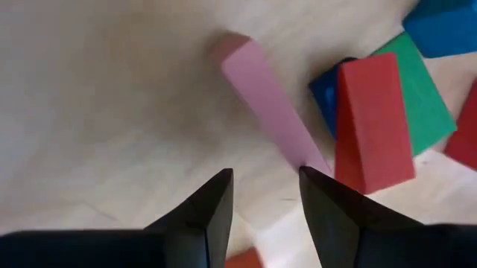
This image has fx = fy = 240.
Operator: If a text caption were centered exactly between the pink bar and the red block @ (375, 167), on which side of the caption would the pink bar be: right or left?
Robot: Left
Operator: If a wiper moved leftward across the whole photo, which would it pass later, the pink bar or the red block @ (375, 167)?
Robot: The pink bar
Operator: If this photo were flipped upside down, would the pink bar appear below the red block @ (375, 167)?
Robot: Yes
